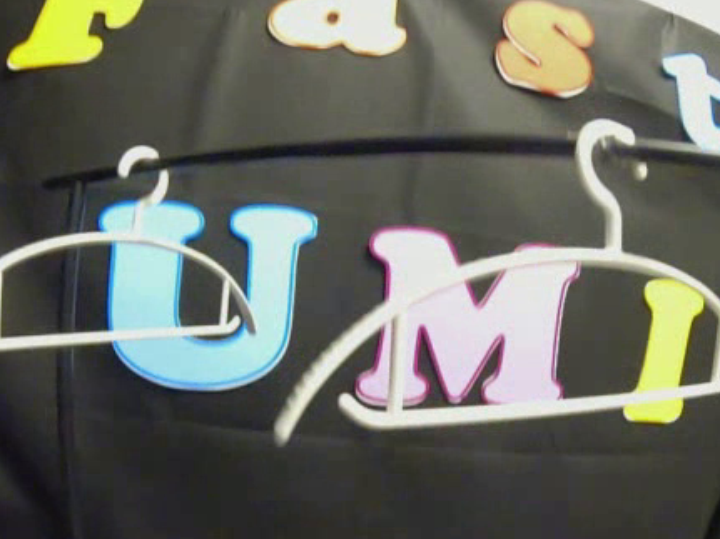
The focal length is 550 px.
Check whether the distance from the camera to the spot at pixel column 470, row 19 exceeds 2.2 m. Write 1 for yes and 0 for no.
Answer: 0
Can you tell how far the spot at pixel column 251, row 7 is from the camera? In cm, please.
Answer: The depth is 86.7 cm.
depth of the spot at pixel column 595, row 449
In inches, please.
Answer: Depth: 32.9 in.
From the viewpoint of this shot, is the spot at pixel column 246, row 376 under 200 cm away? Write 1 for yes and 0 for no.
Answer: 1
